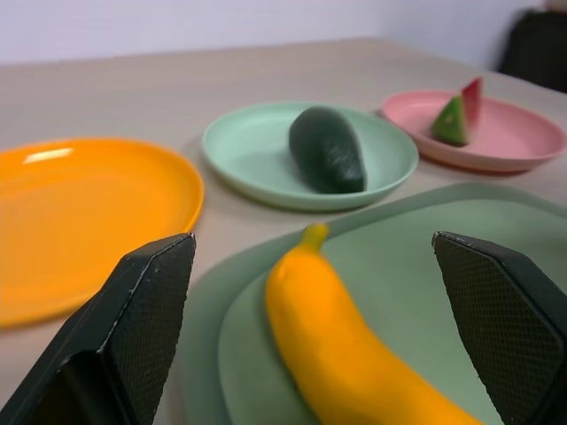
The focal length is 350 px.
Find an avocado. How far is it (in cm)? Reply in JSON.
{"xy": [323, 143], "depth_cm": 27.3}
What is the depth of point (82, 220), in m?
0.239
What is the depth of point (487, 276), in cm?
7.5
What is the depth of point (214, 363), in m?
0.154
